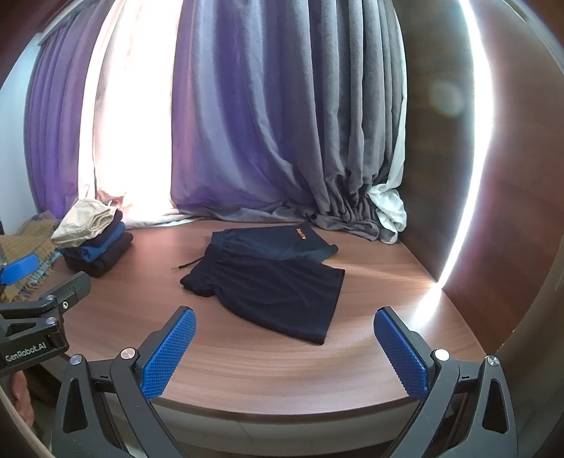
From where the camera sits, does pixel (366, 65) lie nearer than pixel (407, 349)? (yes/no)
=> no
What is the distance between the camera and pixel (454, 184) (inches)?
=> 15.2
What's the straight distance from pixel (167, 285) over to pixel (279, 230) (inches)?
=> 14.6
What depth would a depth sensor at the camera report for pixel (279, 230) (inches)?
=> 26.5
